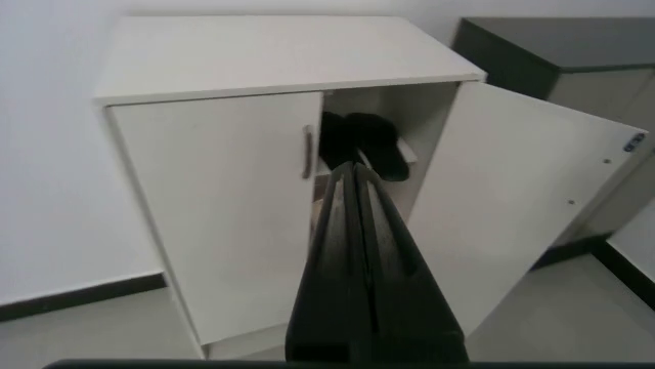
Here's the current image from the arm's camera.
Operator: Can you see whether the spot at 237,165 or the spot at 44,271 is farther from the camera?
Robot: the spot at 44,271
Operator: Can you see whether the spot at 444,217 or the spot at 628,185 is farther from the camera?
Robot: the spot at 628,185
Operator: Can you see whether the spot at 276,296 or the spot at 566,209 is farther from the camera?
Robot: the spot at 276,296
